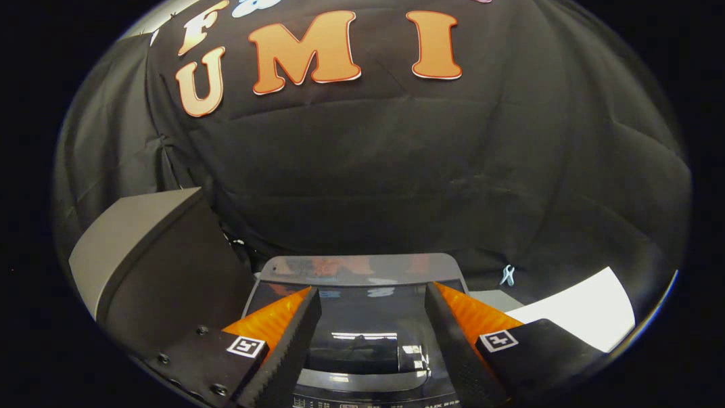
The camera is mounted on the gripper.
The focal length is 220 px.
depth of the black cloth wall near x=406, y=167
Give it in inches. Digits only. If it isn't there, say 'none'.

30.0

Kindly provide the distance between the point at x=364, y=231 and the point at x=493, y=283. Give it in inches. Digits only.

39.2

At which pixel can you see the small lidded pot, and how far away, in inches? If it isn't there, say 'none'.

none

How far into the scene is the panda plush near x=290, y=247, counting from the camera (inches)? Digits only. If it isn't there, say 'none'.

none

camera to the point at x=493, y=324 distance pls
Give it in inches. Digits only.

3.1

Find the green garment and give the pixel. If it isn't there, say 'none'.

none

